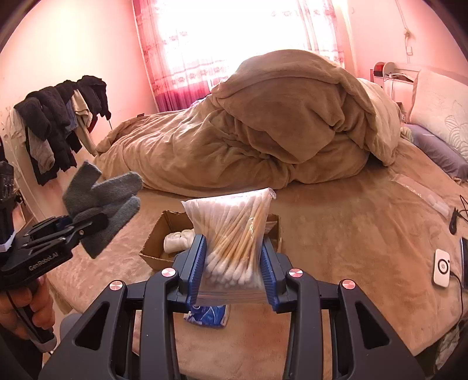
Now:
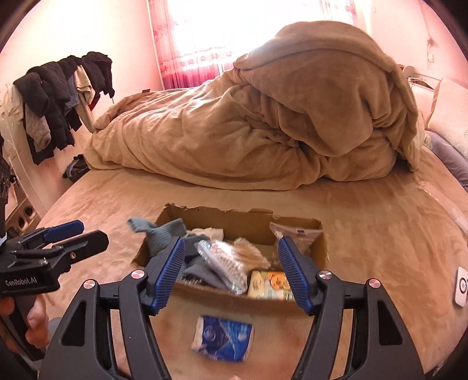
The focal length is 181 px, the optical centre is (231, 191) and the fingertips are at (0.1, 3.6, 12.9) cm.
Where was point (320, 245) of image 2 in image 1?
[275, 232]
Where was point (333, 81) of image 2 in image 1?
[281, 103]
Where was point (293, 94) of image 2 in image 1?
[253, 118]
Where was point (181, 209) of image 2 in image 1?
[175, 214]
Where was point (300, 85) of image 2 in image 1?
[257, 110]
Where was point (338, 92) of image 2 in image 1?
[287, 111]
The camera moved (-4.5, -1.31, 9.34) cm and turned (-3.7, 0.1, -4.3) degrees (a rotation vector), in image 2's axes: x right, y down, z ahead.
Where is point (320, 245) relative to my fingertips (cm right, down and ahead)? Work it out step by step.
Match in image 1: (275, 232)
Lens distortion: too large to triangulate
Depth by eye ≈ 22.0 cm
Right of the camera ≈ 12.2 cm
Down from the camera ≈ 7.3 cm
From the fingertips = (right, down, depth) - fingertips = (12.2, 7.3, 22.0) - (0.1, 3.6, 12.9) = (12.1, 3.7, 9.1) cm
Between the fingers? no
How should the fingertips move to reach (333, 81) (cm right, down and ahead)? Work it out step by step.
Match in image 1: (281, 103)
Lens distortion: too large to triangulate
Depth by eye ≈ 20.3 cm
Right of the camera ≈ 15.5 cm
Down from the camera ≈ -16.8 cm
From the fingertips = (right, down, depth) - fingertips = (15.5, -16.8, 20.3) - (0.1, 3.6, 12.9) = (15.4, -20.4, 7.4) cm
Between the fingers? no
